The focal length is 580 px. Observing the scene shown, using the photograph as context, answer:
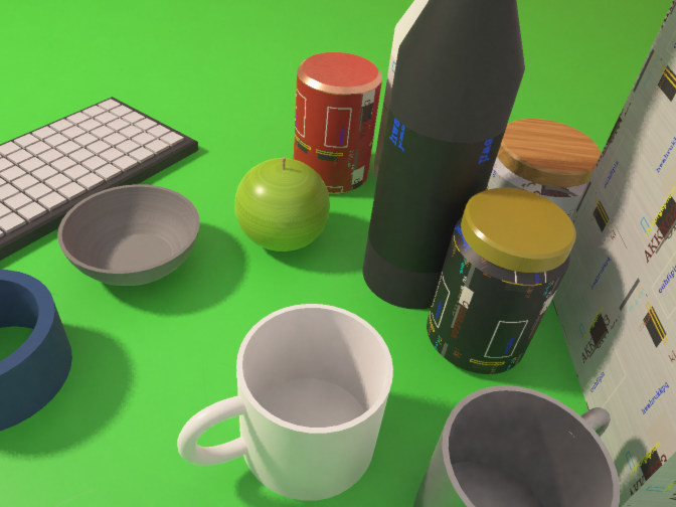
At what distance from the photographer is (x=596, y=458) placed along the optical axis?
0.287m

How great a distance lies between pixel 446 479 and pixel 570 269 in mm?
230

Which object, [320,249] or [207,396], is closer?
[207,396]

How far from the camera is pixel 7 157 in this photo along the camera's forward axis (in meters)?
0.518

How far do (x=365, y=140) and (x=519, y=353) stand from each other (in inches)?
9.02

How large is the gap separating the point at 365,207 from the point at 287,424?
0.941 feet

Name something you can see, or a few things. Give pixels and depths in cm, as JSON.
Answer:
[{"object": "mug", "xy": [520, 455], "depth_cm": 33.7}, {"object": "jar", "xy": [499, 279], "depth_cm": 34.1}, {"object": "bowl", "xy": [130, 233], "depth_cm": 47.4}]

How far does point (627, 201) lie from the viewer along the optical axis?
366mm

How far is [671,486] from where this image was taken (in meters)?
0.326

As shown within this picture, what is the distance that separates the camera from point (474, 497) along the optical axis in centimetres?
33.8

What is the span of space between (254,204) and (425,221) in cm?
13.3

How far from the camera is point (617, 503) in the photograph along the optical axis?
263 millimetres

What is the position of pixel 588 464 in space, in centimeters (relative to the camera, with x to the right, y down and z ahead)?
(12.6, 10.6, 29.3)

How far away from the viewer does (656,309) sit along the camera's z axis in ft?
1.071

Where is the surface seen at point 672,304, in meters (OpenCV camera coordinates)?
(0.179, 0.027, 0.313)

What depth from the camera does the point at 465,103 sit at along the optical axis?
328 mm
